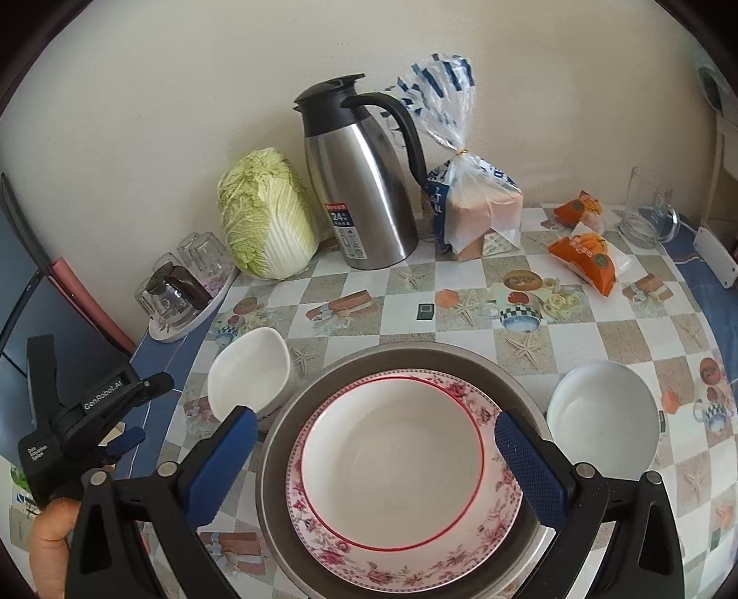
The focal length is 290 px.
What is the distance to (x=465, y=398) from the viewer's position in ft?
0.685

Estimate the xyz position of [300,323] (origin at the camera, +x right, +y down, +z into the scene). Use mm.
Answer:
(-95, 32, 390)

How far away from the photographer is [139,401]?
0.514 ft

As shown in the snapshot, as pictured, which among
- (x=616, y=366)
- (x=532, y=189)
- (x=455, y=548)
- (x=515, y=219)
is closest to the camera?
(x=455, y=548)

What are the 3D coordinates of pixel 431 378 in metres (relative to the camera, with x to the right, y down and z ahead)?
(0.051, 0.064, 0.224)

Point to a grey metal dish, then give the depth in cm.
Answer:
(276, 443), 21.4 cm

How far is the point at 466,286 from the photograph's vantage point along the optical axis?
0.346 meters

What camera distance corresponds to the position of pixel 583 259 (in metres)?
0.282

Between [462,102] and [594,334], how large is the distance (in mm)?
296

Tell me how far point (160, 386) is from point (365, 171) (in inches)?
12.63

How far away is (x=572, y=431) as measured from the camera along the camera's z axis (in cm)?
18.0

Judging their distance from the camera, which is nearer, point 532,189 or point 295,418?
point 295,418

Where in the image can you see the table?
[462,285]

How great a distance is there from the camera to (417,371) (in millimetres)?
228

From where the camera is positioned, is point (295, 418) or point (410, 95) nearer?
point (295, 418)

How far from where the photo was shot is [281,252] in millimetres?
405

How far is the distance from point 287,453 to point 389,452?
0.087 m

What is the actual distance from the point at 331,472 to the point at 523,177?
0.507 meters

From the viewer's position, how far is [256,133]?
0.420 m
